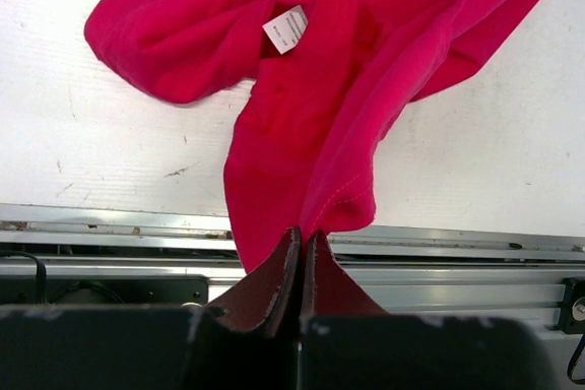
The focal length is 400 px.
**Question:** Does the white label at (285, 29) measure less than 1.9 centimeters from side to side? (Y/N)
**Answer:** N

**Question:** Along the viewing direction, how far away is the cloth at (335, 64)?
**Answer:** 31.5 centimeters

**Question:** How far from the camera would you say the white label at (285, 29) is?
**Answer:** 30.6 centimeters

